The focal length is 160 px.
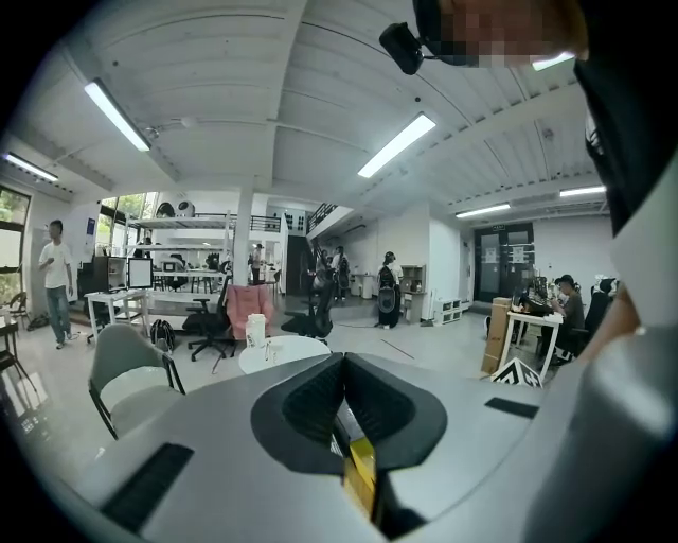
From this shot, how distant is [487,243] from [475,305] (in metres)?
2.05

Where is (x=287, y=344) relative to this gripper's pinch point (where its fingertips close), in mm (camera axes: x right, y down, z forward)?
(-352, 419, 854)

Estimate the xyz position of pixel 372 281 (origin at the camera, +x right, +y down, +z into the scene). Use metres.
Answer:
(0.982, 0.298, 4.838)

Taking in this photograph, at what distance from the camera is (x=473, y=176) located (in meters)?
2.12

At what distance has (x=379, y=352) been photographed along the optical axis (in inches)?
86.70

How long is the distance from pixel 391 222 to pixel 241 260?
3.79 meters

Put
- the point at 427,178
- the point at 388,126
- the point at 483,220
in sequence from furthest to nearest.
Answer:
the point at 483,220 > the point at 427,178 > the point at 388,126

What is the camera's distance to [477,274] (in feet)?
14.04

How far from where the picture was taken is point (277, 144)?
1.88 meters

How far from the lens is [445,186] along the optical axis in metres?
2.64

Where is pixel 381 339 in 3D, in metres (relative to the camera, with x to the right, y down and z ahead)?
(0.726, 1.191, 2.626)

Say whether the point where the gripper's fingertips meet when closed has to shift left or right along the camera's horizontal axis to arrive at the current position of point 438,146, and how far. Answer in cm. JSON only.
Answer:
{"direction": "right", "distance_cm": 132.7}

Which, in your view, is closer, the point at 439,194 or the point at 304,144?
the point at 304,144

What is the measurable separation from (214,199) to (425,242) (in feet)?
28.13

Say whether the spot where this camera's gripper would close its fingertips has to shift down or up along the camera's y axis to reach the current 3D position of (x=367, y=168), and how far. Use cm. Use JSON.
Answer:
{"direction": "up", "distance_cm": 141.2}

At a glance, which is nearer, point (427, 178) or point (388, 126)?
point (388, 126)

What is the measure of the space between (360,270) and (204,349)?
15.250 ft

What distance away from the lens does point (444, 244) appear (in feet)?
11.51

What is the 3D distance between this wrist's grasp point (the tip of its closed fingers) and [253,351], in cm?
94.9

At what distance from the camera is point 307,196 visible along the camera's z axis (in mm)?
3140

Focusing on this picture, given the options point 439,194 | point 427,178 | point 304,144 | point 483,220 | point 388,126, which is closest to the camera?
point 388,126

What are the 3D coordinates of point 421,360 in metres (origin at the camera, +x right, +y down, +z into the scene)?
(1.122, 1.228, 1.923)

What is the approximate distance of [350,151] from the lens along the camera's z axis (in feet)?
6.68

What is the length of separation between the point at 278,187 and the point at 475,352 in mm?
4553

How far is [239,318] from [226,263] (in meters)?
0.79

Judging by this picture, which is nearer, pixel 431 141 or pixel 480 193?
pixel 431 141

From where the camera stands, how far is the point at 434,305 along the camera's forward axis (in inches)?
131.52
